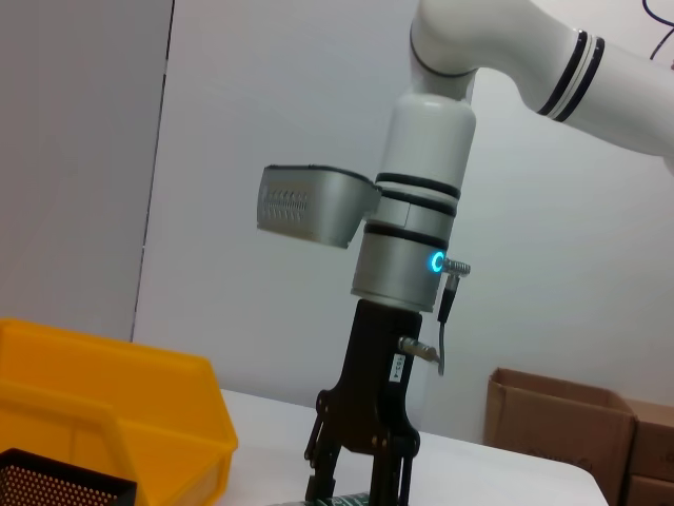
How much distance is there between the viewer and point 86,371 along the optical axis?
1.692 feet

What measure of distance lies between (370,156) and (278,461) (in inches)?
15.47

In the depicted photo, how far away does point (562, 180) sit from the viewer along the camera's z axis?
2434 millimetres

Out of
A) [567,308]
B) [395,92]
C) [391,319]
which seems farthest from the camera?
[567,308]

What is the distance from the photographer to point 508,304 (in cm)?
251.9

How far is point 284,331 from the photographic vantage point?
845mm

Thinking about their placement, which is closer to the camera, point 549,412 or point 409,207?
point 409,207

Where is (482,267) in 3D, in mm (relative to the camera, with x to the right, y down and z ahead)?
(597, 44, 2511)

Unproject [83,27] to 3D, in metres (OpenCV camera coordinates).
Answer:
(-0.254, -0.235, 0.668)

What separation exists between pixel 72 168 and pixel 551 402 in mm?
2133

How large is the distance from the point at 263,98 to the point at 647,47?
180.7 cm

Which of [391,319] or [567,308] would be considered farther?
[567,308]

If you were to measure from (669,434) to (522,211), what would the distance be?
94.9 centimetres

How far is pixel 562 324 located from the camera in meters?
2.503

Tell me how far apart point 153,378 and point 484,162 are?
214.5 centimetres

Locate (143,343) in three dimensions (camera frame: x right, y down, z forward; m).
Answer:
(-0.254, 0.119, 0.878)

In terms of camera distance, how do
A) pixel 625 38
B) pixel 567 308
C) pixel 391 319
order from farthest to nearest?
pixel 567 308 → pixel 625 38 → pixel 391 319

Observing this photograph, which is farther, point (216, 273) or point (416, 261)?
point (216, 273)

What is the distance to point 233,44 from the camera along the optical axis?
0.838 metres

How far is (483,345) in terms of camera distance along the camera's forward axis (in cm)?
255.5

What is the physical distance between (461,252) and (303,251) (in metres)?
1.762

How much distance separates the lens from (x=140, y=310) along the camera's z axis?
875mm

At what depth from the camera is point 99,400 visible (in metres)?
0.512
